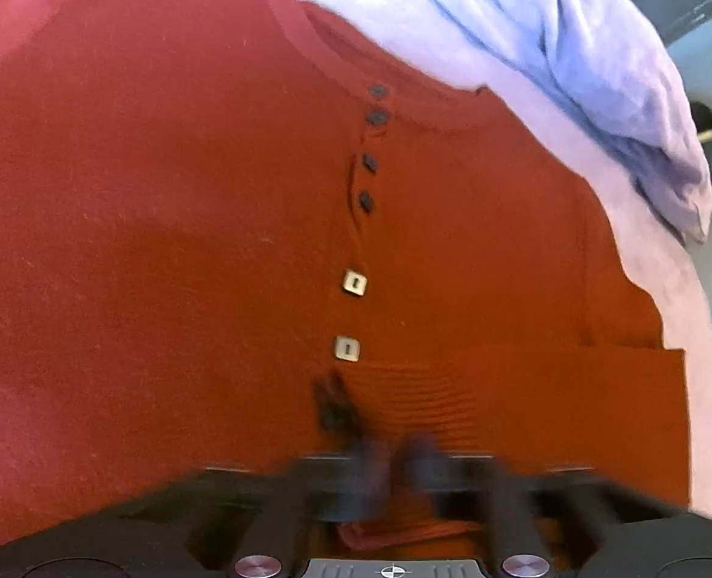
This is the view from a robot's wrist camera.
Where along the depth axis is the spot at pixel (288, 215), counting from the camera in cm?
=> 18.4 centimetres.
Estimate the camera's range to the spot at pixel (102, 202). Report lengths in cm.
=> 14.2 centimetres.
Report the depth value at the spot at pixel (499, 192). Report lengths in cm.
=> 27.7 centimetres.
Give me the depth of the spot at pixel (612, 553). Report lengths in cm.
=> 5.4 centimetres.
Estimate the camera's range to the spot at pixel (147, 163). Report lengths in cm.
=> 15.8 centimetres.
Q: distance between the spot at pixel (499, 192) and the spot at pixel (556, 56) in cm?
=> 26.8 centimetres.
